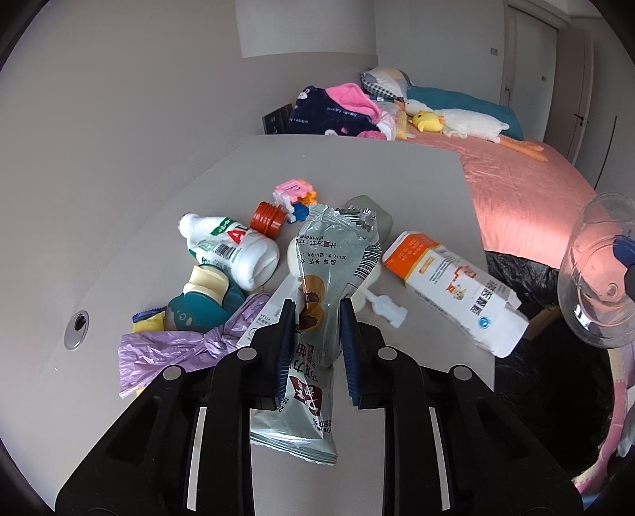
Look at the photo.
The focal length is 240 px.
At what distance from the camera does the teal toy case @ (206, 302) appear in centimeters? 18.3 centimeters.
Give me the range from the camera to the pink sheet @ (524, 187). I need it in centimeters. 84.5 centimeters.
I'd like the distance from the camera to the grey desk @ (397, 167). I need it in centimeters. 38.8 centimeters.
how far away is the silver-green snack wrapper @ (330, 254) from the camera in this shot
I need it in centimeters. 12.1 centimeters.
